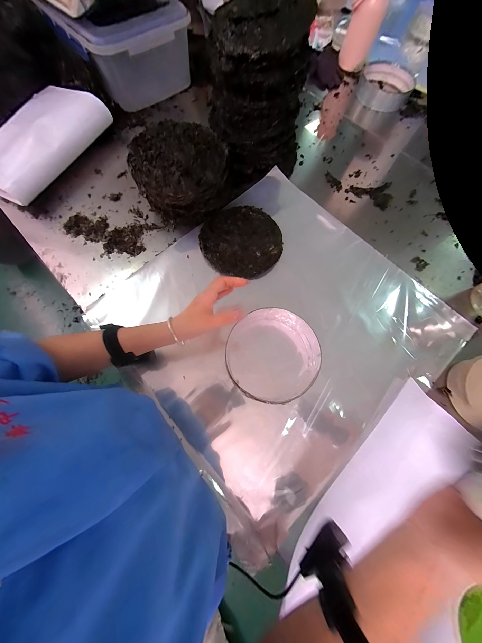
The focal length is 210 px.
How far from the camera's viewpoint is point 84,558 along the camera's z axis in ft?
0.473

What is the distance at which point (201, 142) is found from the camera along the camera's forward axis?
17.83 inches

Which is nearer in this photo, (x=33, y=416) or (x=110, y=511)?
(x=110, y=511)

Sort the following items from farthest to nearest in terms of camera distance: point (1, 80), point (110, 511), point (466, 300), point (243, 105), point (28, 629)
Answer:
1. point (1, 80)
2. point (466, 300)
3. point (243, 105)
4. point (110, 511)
5. point (28, 629)

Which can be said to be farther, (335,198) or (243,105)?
(335,198)

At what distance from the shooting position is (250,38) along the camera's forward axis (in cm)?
39.1

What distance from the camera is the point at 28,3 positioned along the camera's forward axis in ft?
1.888

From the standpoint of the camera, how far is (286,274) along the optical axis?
0.517 meters

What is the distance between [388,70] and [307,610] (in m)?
1.323

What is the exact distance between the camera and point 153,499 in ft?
0.661

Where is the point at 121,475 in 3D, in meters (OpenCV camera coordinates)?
(-0.113, 0.145, 0.198)

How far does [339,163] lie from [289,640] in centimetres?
93.5

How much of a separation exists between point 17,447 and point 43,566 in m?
0.088

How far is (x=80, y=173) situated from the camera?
1.879ft

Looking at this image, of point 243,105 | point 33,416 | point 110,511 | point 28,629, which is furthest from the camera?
point 243,105

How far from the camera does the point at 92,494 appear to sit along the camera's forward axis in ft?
0.565

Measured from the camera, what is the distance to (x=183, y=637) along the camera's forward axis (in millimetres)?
166

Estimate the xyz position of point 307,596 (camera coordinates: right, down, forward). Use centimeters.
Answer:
(8.1, 33.5, 25.6)

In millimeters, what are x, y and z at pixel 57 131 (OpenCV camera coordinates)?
(-462, -479, 528)

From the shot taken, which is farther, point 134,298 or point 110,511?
point 134,298

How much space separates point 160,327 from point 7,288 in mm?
1381

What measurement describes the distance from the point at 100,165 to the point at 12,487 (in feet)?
2.389

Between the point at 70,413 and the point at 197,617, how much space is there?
0.732 ft
